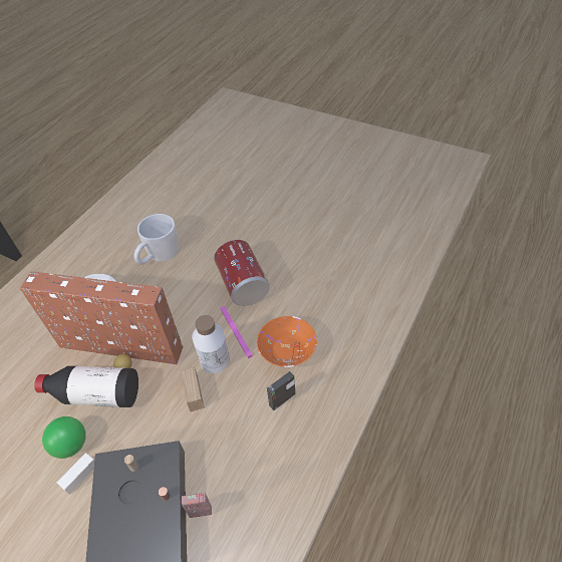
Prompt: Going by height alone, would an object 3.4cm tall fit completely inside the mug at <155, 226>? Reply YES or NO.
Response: YES.

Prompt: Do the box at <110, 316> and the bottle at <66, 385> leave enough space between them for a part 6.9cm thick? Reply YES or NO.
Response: NO.

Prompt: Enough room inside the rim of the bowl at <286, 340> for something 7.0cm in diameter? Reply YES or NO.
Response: YES.

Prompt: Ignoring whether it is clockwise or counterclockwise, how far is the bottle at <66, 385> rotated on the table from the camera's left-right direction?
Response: About 5°.

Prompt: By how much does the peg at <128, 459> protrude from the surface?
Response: About 2.9cm.

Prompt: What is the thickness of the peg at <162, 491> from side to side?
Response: About 1.2cm.

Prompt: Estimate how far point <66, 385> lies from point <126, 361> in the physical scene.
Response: About 10.1cm.

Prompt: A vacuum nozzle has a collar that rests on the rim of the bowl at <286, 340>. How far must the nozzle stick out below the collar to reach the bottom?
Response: About 2.8cm.

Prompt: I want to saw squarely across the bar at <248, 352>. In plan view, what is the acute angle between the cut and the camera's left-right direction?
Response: About 24°.

